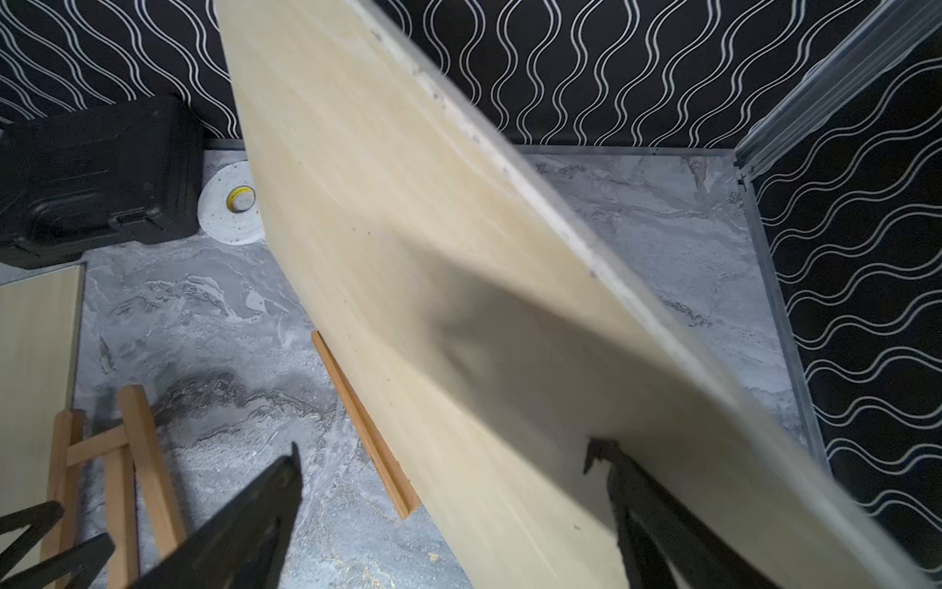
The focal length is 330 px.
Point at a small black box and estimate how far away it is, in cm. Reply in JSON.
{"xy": [99, 170], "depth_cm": 40.6}
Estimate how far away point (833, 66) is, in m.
0.377
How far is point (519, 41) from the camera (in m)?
0.383
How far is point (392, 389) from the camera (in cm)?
23.9
